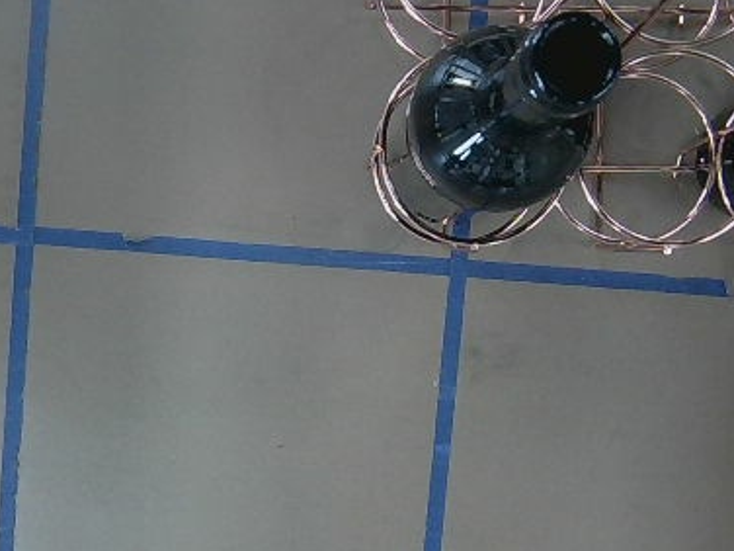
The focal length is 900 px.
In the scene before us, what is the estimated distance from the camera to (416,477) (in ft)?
1.69

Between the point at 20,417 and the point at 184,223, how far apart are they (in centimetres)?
14.5

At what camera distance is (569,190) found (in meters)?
0.51

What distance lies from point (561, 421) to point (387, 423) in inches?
3.92

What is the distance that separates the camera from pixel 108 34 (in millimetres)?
502

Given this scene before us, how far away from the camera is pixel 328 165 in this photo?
0.51m

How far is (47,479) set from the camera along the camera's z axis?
1.666 ft

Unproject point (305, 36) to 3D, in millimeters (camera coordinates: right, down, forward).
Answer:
(-34, -133, 506)

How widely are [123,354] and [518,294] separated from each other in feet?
0.74

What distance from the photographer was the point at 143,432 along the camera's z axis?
509 mm

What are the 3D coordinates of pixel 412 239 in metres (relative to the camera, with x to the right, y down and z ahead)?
(0.026, -0.020, 0.511)

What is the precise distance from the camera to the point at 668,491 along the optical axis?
0.52 meters

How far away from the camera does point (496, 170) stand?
0.34m

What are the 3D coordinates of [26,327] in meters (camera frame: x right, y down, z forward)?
(-0.193, 0.029, 0.505)

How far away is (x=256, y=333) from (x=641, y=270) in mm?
221

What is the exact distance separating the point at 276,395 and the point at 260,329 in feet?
0.13

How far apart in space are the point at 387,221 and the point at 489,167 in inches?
6.88

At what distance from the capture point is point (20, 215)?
50.3 centimetres
